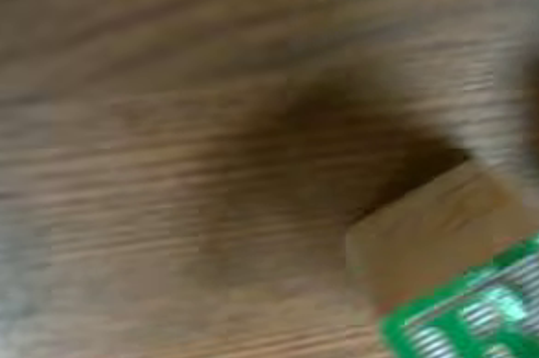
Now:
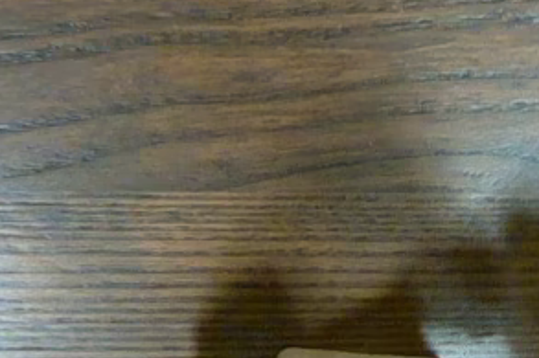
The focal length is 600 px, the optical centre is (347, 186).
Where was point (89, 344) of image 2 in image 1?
[178, 228]
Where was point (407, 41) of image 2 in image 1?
out of view
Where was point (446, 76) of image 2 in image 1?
out of view
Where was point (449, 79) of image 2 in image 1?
out of view
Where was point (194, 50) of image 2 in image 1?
out of view
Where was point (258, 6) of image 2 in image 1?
out of view
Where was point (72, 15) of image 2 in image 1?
out of view
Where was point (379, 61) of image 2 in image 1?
out of view
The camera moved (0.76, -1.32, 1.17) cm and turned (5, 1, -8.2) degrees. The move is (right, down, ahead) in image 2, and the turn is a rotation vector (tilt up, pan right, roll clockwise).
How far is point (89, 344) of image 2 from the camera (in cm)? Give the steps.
Same point in image 1: (178, 228)
Lens distortion: small
With the camera's turn undone = (178, 228) rotated by (-5, -1, 8.2) degrees = (157, 255)
Parallax in y = 255 − 344 = -89 px
Pixels from centre = 255 − 186 = 69 px
Depth = (focal length × move down − pixels from centre × move ahead) ÷ parallax = (600 × (-1.32) − 69 × 1.17) ÷ (-89) = (-792 − 80.73) ÷ (-89) = -872.73 ÷ (-89) = 9.8 cm
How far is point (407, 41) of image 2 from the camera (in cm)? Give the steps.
Same point in image 1: out of view, so can't triangulate
Depth by eye ≈ 8.7 cm
